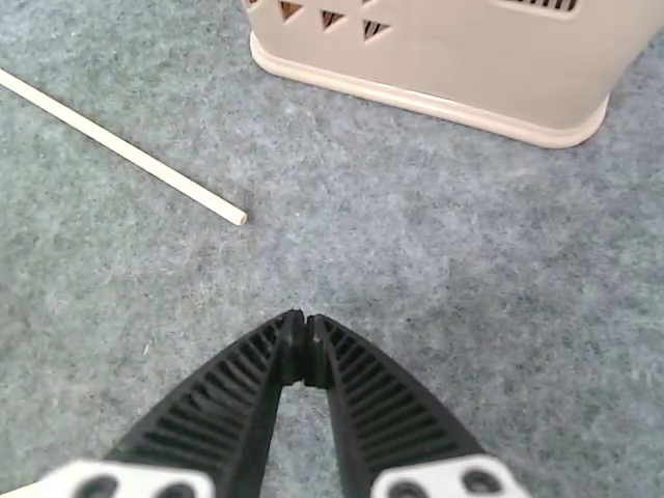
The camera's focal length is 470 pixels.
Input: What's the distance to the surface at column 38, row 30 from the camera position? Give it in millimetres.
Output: About 221 millimetres
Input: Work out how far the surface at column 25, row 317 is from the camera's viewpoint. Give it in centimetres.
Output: About 17.2 centimetres
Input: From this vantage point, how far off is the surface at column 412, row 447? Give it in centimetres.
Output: About 7.9 centimetres
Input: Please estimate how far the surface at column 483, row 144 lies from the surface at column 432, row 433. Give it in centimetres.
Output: About 12.7 centimetres
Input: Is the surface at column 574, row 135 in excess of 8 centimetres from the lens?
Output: Yes
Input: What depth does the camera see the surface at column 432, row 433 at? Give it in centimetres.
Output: About 8.2 centimetres
